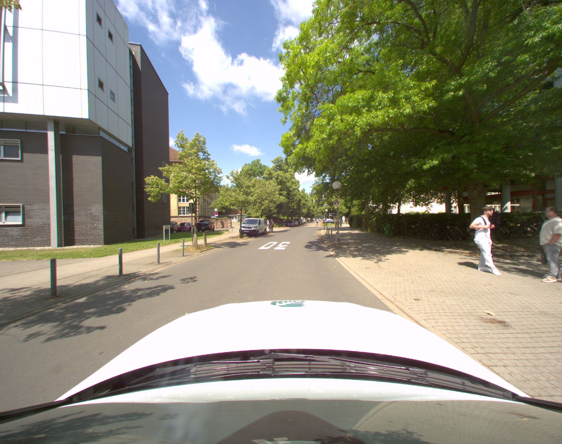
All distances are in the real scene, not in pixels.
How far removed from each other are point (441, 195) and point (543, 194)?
2048cm

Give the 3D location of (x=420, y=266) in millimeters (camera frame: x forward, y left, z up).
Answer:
(6368, -4108, -1374)

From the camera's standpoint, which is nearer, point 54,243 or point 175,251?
point 175,251

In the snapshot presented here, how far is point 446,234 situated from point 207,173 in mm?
14313

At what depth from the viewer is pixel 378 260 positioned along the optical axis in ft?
24.6

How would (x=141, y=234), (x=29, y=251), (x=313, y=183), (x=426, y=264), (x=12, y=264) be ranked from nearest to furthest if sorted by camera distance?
(x=426, y=264), (x=12, y=264), (x=29, y=251), (x=141, y=234), (x=313, y=183)

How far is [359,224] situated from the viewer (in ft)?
94.4

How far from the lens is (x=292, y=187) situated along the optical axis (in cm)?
4484

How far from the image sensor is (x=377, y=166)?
32.3 feet

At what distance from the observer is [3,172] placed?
41.0ft

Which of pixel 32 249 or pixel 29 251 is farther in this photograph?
pixel 32 249

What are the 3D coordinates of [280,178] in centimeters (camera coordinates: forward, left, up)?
(4151, 99, 815)

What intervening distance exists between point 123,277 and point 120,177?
13547 mm

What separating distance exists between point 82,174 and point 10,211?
15.1 feet

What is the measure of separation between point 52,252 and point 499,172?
2130cm

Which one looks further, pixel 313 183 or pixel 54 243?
pixel 313 183

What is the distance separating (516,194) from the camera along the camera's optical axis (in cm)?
2299

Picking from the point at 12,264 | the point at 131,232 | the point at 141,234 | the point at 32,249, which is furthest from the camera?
the point at 141,234

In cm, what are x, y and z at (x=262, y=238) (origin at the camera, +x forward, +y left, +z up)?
(1934, 211, -159)

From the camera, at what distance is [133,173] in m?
19.2

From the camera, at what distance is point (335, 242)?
42.7ft

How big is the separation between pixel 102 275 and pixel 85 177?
1124cm

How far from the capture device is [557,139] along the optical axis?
6.60m
